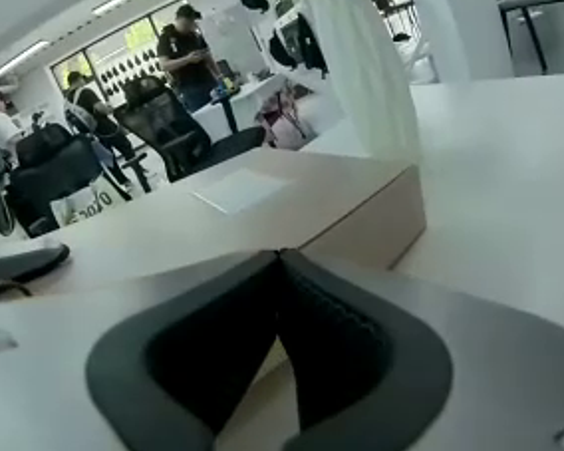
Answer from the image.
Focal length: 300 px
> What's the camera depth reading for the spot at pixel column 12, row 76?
3.57 metres
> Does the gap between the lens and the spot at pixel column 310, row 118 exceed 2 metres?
Yes
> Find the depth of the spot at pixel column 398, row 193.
0.21 metres
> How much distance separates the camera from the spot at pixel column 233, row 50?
4.81 metres
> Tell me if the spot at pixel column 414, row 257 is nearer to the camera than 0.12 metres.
No
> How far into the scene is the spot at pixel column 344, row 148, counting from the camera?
0.43 metres
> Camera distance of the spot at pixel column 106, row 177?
1.59 metres
